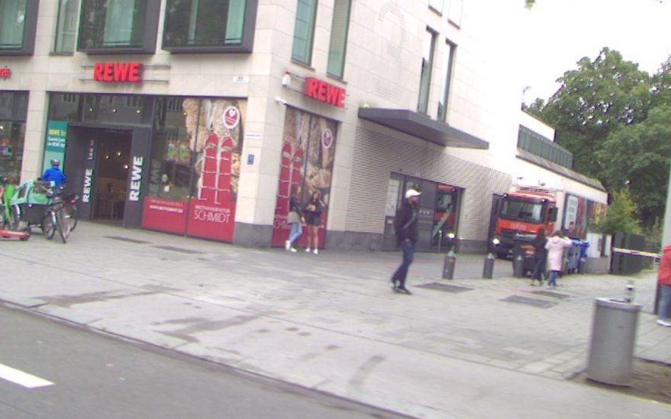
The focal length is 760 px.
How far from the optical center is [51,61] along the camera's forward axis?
2529 cm

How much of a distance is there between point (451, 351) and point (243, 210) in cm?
1249

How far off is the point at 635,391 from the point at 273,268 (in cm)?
966

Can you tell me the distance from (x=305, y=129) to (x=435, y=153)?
29.9 feet

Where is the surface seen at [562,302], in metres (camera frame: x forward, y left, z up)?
(16.46, -4.94, -1.95)

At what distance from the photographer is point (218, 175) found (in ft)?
69.7

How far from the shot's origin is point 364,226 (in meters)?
25.6

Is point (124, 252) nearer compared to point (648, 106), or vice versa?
point (124, 252)

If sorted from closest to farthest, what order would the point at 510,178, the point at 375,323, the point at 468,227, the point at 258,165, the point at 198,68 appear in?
the point at 375,323 → the point at 258,165 → the point at 198,68 → the point at 468,227 → the point at 510,178

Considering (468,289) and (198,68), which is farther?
(198,68)

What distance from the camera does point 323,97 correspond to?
72.6 ft

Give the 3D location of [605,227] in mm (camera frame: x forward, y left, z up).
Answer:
(36671, -13071, -866)

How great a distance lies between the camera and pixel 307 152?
22.5 meters

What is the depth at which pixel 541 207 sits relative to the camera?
34978 mm

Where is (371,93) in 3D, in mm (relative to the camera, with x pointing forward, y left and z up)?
(25083, -1191, 3688)

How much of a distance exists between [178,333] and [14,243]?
8.68 meters

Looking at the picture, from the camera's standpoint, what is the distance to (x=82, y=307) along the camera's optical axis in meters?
9.08

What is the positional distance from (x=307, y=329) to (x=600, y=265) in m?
26.8

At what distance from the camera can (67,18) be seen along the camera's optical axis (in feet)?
85.5

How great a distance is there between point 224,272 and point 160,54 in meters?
10.3

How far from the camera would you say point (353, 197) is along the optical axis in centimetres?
2478

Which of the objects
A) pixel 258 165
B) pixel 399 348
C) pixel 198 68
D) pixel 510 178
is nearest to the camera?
pixel 399 348

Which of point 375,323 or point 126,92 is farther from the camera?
point 126,92
